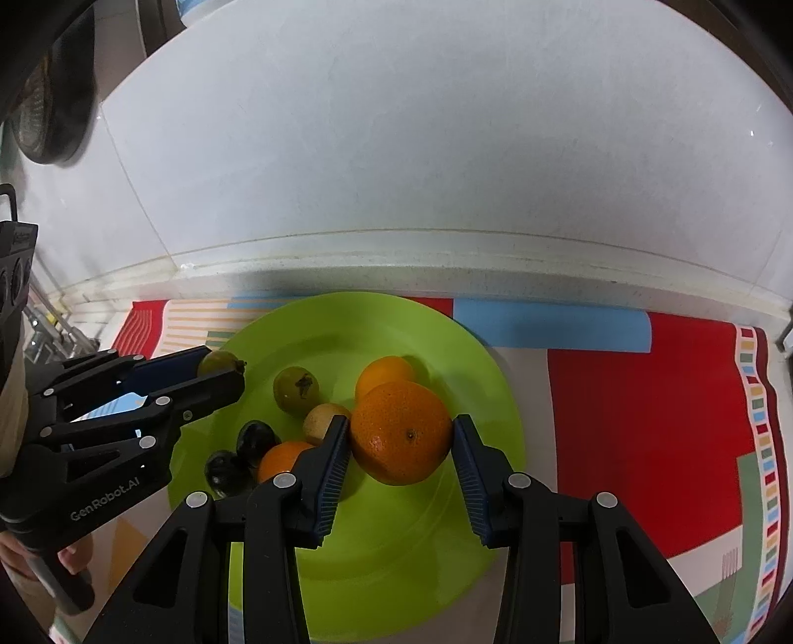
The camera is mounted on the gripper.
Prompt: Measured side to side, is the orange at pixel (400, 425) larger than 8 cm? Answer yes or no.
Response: no

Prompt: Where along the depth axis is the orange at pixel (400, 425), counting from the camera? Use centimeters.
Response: 10.3 cm

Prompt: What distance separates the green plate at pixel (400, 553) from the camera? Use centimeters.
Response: 12.0 cm

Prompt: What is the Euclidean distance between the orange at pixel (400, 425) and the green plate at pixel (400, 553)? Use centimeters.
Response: 7.4 cm

